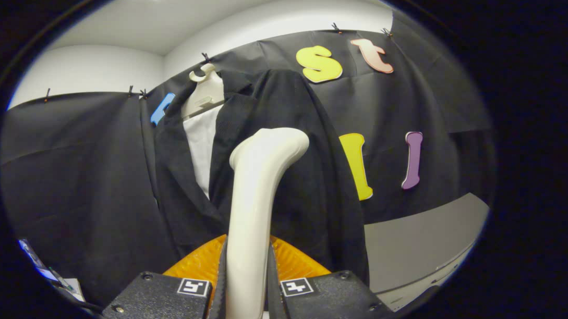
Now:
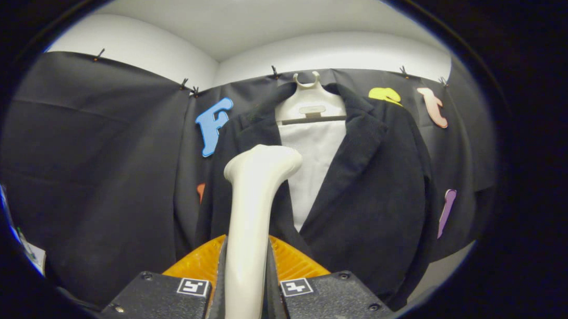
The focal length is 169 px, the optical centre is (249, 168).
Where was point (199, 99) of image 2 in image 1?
[149, 100]
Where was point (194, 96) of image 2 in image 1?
[144, 98]
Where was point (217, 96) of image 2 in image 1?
[162, 92]
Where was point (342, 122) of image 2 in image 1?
[221, 106]
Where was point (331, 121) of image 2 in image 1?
[216, 106]
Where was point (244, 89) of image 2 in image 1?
[183, 80]
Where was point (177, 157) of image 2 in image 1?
[144, 157]
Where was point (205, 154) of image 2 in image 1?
hidden
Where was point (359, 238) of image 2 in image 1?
hidden
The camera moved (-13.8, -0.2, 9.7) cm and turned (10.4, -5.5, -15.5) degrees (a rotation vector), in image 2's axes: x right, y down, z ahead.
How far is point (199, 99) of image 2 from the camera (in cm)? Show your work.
Match in image 1: (149, 100)
Lens distortion: too large to triangulate
Estimated depth ≈ 99.4 cm
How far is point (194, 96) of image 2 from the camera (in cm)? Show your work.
Match in image 1: (144, 98)
Lens distortion: too large to triangulate
Estimated depth ≈ 99.8 cm
